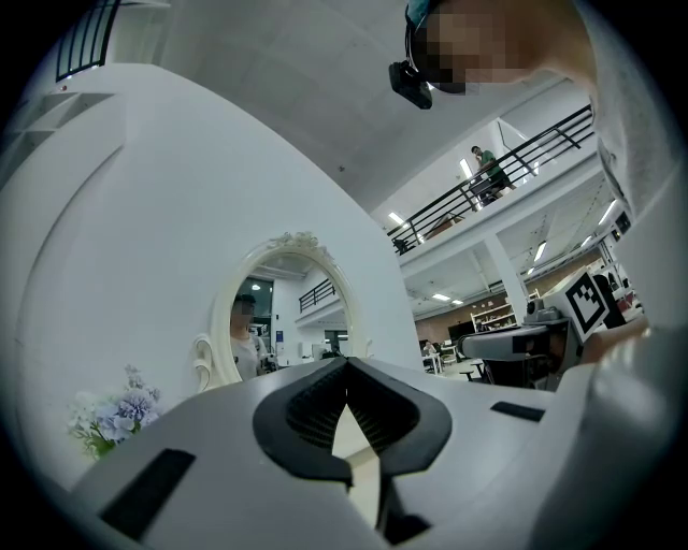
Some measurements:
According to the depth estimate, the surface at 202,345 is 0.302 m from the camera.
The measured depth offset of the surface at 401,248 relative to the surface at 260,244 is 3.088 m.
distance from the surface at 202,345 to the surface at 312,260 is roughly 0.485 m
